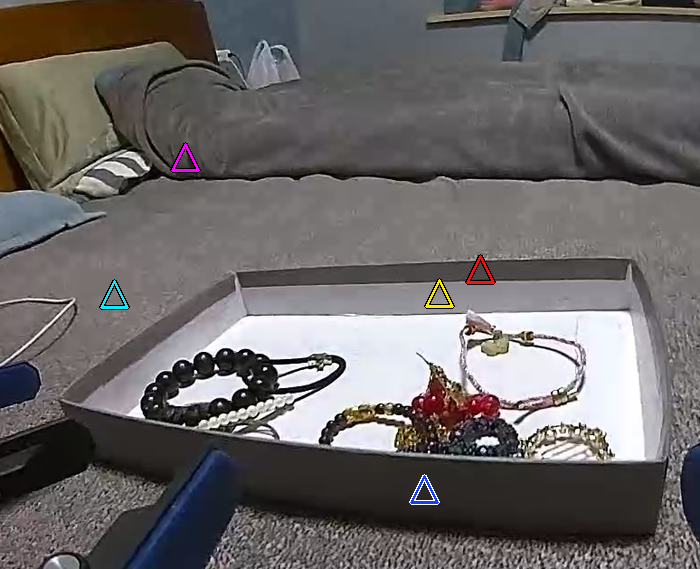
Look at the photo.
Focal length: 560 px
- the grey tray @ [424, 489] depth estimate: 0.187 m.
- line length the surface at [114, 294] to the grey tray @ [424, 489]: 0.451 m.
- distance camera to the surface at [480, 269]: 0.351 m.
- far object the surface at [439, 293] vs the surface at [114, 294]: The surface at [114, 294].
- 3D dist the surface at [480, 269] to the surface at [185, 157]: 0.949 m.
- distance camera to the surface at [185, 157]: 1.149 m.
